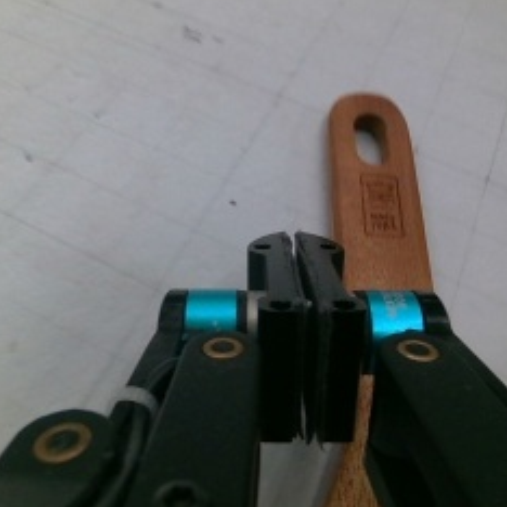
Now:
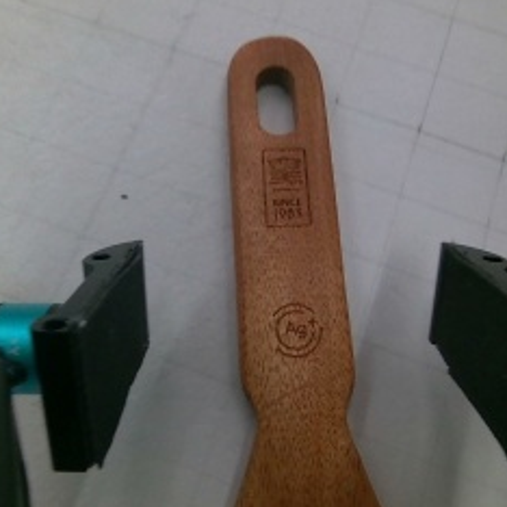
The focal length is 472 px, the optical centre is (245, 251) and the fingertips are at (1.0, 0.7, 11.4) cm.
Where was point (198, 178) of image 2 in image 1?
[297, 196]
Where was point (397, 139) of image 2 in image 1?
[468, 185]
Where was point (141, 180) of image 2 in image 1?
[248, 192]
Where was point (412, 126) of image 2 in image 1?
[481, 177]
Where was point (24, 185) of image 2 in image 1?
[145, 183]
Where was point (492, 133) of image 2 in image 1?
out of view
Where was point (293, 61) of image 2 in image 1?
[385, 112]
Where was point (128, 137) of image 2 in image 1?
[239, 157]
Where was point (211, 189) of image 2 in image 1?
[308, 205]
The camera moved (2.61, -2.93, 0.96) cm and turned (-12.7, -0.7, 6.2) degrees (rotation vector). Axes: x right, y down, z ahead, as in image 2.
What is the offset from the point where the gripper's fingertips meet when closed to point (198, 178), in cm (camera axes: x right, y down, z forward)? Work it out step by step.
Same point in image 1: (297, 196)
Lens distortion: small
Without the rotation = (297, 196) rotated by (12.7, 0.7, -6.2) degrees = (293, 79)
Disparity in y = 79 - 178 = -99 px
Pixels from centre = 79 - 251 = -172 px
Depth = (focal length × move down - pixels from centre × move ahead) / disparity = (472 × (-2.93) - (-172) × 0.96) / (-99) = (-1382.96 - (-165.12)) / (-99) = -1217.84 / (-99) = 12.3 cm
Right of the camera = (x - centre x) × depth / focal length = (198 - 245) × 12.3 / 472 = -1.2 cm
Down from the camera = (y - centre y) × depth / focal length = (178 - 251) × 12.3 / 472 = -1.9 cm
From the fingertips = (right, down, depth) - fingertips = (-1.2, -1.9, 12.3) - (1.0, 0.7, 11.4) = (-2.2, -2.6, 0.9) cm
Between the fingers? no
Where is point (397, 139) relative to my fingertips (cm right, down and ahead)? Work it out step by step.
Same point in image 1: (468, 185)
Lens distortion: small
Without the rotation = (468, 185) rotated by (12.7, 0.7, -6.2) degrees = (475, 46)
Disparity in y = 46 - 139 = -93 px
Pixels from centre = 46 - 251 = -205 px
Depth = (focal length × move down - pixels from centre × move ahead) / disparity = (472 × (-2.93) - (-205) × 0.96) / (-93) = (-1382.96 - (-196.8)) / (-93) = -1186.16 / (-93) = 12.8 cm
Right of the camera = (x - centre x) × depth / focal length = (397 - 245) × 12.8 / 472 = 4.1 cm
Down from the camera = (y - centre y) × depth / focal length = (139 - 251) × 12.8 / 472 = -3.0 cm
From the fingertips = (right, down, depth) - fingertips = (4.1, -3.0, 12.8) - (1.0, 0.7, 11.4) = (3.1, -3.7, 1.4) cm
Between the fingers? no
